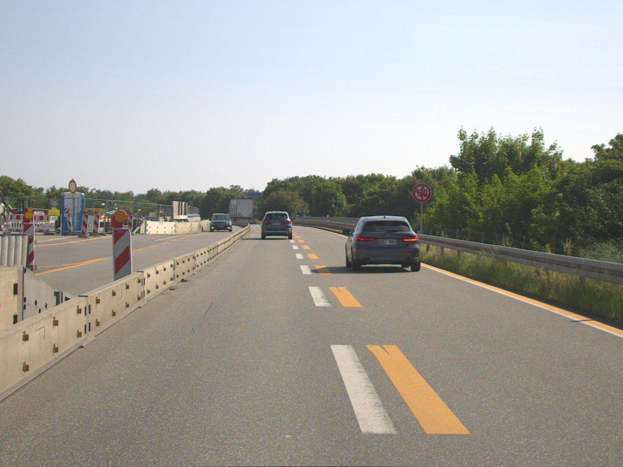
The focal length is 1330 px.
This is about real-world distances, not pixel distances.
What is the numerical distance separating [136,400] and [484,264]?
74.5ft

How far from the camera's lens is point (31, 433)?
9123 mm

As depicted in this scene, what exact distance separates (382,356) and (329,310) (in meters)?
6.11

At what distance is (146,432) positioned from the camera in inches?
369

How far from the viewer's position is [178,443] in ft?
28.8

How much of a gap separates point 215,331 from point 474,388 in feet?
18.7

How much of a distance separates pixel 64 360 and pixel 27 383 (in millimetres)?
1917

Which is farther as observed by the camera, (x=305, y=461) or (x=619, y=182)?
(x=619, y=182)

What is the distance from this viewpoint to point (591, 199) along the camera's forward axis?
4120cm

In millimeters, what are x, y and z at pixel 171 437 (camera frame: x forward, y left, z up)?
(9072, 953, -1380)

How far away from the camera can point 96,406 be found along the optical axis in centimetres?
1054

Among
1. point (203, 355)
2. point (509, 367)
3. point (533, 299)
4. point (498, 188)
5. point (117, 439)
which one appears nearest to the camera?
point (117, 439)

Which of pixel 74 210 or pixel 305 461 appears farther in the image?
pixel 74 210

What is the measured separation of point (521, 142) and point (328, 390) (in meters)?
59.0

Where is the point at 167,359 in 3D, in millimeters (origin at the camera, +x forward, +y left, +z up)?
(13545, 1464, -1272)

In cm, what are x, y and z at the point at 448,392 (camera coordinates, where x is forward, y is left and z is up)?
(1149, -118, -136)

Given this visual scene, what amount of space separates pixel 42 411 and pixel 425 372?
13.5ft

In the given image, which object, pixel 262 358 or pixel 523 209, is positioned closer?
pixel 262 358

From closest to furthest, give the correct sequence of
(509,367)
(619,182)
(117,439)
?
(117,439) < (509,367) < (619,182)

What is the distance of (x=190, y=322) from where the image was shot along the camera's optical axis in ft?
59.4

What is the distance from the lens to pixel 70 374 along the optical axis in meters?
12.4

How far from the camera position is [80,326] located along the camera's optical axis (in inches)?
543

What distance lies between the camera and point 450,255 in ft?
130
